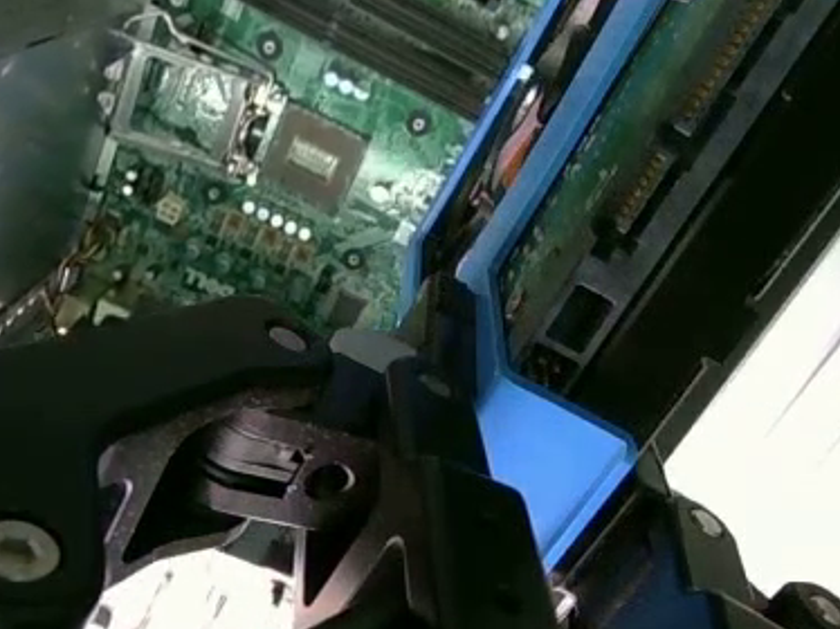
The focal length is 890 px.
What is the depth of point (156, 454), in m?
0.09
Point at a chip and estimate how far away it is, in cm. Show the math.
Location: (315, 156)
Opposite edges: (272, 140), (353, 179)
Size in pixels = sqrt((353 - 272)^2 + (179 - 140)^2) = 90 px
Real size ≈ 4.1 cm
Distance from the camera = focal length * real size / size in pixels = 890 * 4.1 / 90 = 40.5 cm
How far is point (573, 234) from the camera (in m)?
0.14
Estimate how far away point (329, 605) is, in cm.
10.2
